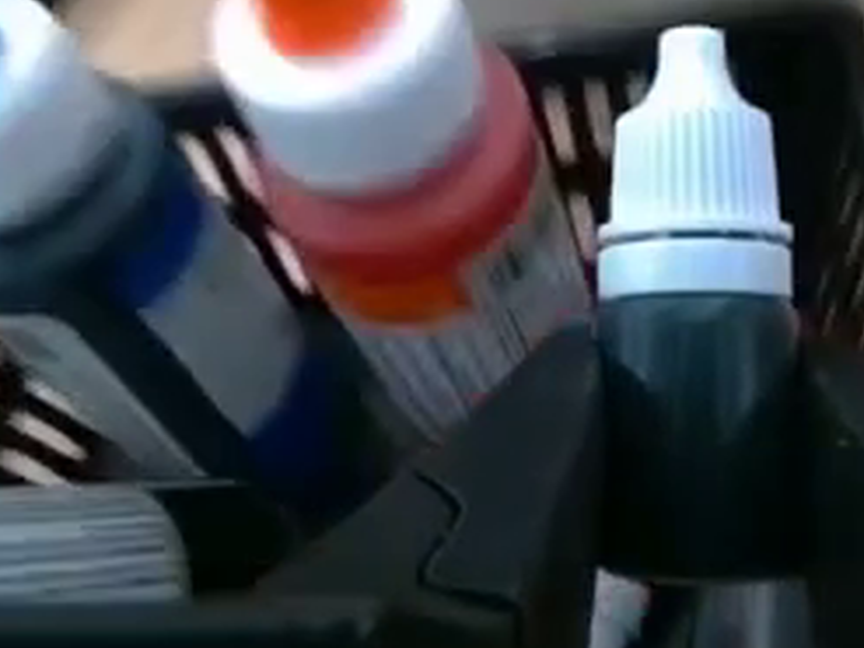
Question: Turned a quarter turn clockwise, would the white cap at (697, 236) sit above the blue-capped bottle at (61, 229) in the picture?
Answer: No

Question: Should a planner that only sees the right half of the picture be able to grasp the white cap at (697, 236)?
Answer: Yes

